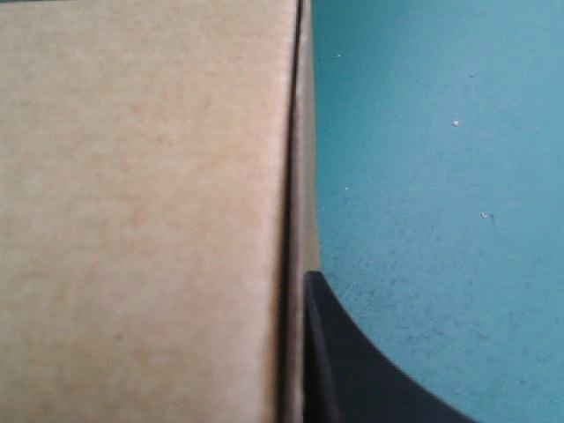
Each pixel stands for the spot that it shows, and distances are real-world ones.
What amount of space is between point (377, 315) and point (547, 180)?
0.121 metres

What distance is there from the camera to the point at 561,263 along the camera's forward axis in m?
0.222

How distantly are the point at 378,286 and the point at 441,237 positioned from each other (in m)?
0.044

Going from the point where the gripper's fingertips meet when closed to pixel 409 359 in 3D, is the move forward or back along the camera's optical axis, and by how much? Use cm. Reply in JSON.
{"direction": "forward", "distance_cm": 9.1}

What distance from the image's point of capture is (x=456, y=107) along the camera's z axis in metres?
0.269

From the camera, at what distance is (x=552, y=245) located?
0.745 ft

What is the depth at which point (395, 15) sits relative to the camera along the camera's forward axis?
307 mm

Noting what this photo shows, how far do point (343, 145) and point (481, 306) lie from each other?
11.6cm

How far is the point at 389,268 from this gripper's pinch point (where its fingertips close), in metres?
0.124

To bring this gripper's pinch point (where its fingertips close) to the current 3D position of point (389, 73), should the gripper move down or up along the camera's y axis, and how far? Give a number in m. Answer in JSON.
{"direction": "up", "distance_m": 0.109}

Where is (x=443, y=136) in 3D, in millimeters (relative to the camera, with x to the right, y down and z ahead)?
(97, -33, 262)

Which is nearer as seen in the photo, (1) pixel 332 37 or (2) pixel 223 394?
(2) pixel 223 394

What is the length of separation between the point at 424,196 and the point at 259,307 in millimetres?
181

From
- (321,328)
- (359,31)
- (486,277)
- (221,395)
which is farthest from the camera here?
(359,31)

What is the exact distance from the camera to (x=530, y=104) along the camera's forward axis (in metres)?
0.263

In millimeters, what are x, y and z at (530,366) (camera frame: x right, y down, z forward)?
(116, 82, 205)

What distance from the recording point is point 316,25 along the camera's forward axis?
1.030 feet

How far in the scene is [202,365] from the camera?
0.248 feet

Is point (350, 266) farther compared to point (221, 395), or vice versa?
point (350, 266)

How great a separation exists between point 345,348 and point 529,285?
179 mm

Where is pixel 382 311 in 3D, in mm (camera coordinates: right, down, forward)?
(52, 62, 224)

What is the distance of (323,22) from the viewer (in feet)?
1.029

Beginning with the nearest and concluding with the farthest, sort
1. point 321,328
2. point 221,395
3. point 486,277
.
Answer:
point 221,395 < point 321,328 < point 486,277

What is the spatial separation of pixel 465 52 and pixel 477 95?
1.37 inches

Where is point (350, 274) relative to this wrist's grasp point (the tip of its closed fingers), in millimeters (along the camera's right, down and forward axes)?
(36, 13, 112)

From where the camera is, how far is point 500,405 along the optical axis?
0.200 metres

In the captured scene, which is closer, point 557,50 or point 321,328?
point 321,328
